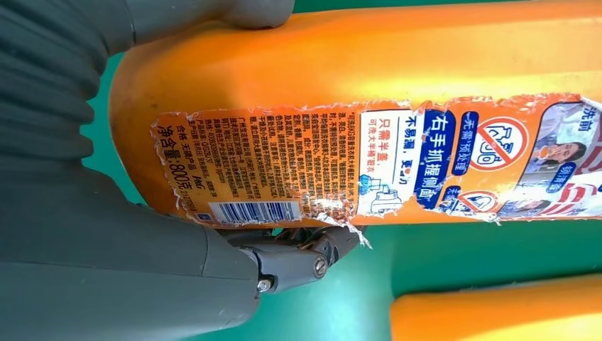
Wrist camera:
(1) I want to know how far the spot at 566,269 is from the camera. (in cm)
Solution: 23.4 centimetres
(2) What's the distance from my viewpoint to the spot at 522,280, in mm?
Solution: 247 millimetres
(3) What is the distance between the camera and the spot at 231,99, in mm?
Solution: 108 millimetres
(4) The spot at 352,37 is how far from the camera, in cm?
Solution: 10.2 centimetres
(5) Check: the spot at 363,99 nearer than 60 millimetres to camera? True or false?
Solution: false
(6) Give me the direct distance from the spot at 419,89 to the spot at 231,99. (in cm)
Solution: 6.5 centimetres
